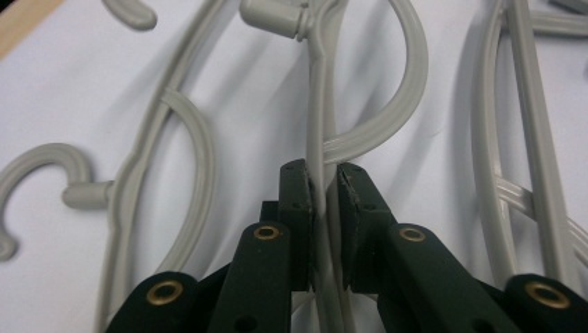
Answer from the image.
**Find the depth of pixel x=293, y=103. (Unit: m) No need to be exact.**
0.17 m

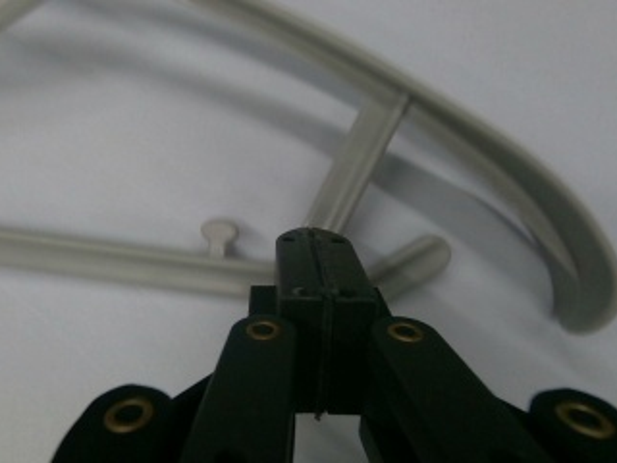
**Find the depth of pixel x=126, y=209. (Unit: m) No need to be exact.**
0.12 m

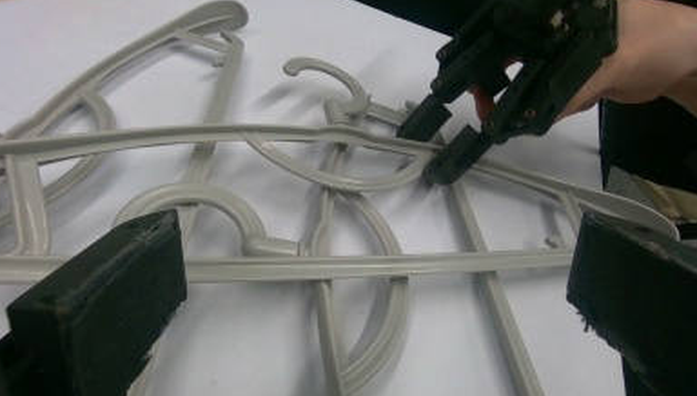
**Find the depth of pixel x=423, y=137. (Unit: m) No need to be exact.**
0.27 m

